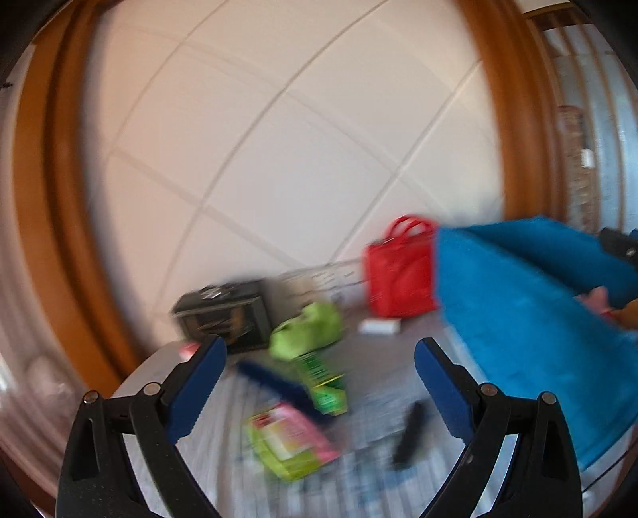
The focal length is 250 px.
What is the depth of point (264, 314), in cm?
65.2
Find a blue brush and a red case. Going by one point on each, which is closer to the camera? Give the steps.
Blue brush: at (293, 393), depth ~ 49.6 cm
Red case: at (399, 263), depth ~ 62.0 cm
Depths: 49.6 < 62.0
Closer: blue brush
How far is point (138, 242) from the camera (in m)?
0.634
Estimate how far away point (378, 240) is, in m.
0.746
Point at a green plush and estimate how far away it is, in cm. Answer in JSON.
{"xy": [315, 328], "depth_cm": 59.6}
